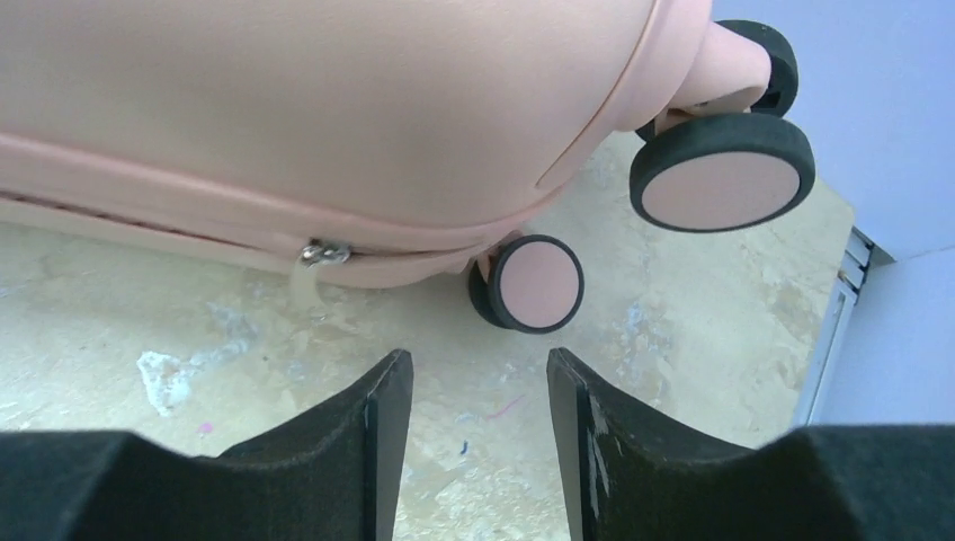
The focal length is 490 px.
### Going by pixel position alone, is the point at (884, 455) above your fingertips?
No.

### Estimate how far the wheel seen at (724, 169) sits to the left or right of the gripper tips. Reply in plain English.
Close to 0.072m to the right.

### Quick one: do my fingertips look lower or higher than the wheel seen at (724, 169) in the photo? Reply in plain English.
The fingertips are lower in the photo.

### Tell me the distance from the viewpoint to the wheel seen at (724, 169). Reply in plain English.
It's 0.143m away.

